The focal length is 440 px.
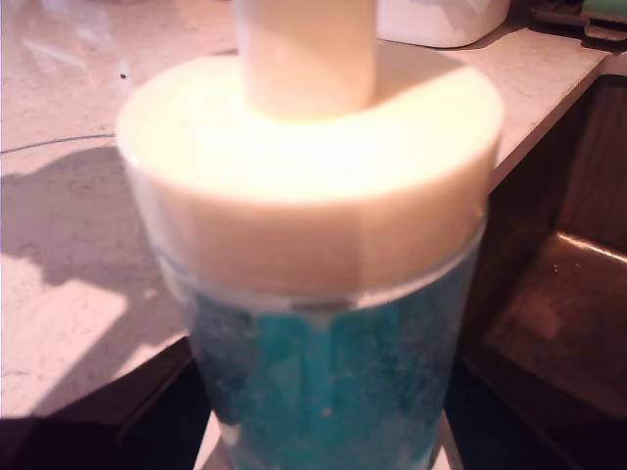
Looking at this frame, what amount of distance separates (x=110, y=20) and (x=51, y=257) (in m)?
0.509

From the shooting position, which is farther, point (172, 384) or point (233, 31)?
point (233, 31)

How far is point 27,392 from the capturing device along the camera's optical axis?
16.6 centimetres

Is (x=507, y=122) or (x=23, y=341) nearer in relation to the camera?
(x=23, y=341)

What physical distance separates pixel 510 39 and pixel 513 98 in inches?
5.89

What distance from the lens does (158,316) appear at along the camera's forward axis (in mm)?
191

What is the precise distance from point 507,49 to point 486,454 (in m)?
0.437

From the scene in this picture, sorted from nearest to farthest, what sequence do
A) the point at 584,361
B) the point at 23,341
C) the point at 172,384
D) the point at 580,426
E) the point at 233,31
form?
1. the point at 580,426
2. the point at 172,384
3. the point at 23,341
4. the point at 584,361
5. the point at 233,31

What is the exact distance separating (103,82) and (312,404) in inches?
16.68

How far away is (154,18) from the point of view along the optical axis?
0.599 m

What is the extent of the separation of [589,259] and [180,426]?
52.2 centimetres

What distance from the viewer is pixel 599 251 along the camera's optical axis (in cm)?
50.7

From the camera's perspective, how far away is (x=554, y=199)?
1.592ft

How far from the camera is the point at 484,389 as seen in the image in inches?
3.78

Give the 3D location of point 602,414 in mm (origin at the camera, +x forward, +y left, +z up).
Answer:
(79, -50, -32)

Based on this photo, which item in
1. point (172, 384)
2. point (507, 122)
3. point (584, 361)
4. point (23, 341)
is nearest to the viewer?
point (172, 384)

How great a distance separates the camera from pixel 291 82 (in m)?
0.061

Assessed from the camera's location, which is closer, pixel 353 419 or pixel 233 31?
pixel 353 419

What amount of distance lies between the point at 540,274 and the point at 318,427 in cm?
47.1

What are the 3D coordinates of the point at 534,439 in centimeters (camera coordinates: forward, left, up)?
(7.9, -3.8, -3.6)

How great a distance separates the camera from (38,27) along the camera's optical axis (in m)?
0.594

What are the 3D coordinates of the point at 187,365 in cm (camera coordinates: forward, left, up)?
(10.0, 3.0, -2.9)

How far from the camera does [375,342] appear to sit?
7.3 cm
